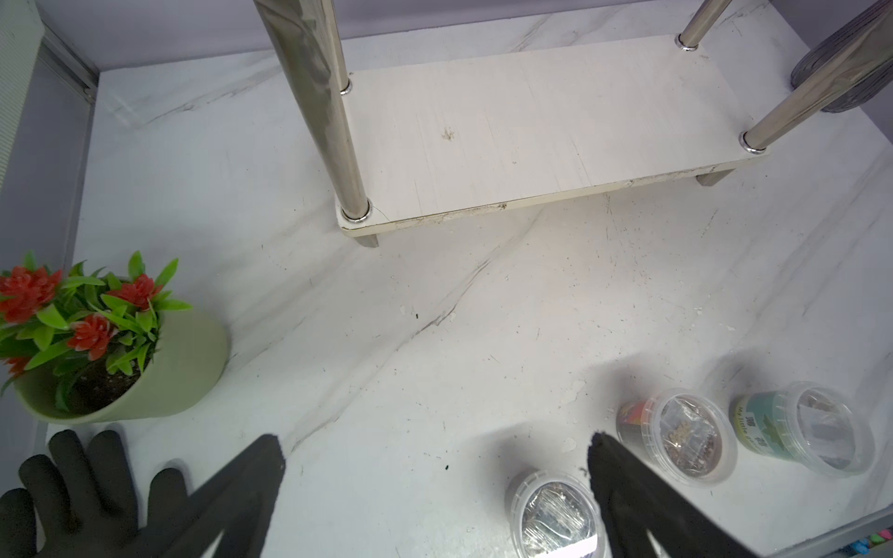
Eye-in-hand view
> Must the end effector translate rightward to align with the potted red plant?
no
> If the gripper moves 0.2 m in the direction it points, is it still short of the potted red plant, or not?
no
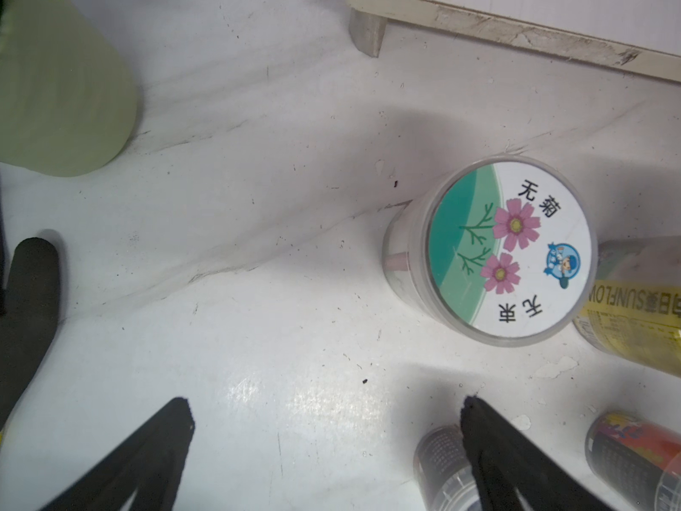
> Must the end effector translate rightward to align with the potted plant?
no
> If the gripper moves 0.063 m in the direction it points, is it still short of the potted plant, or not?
yes
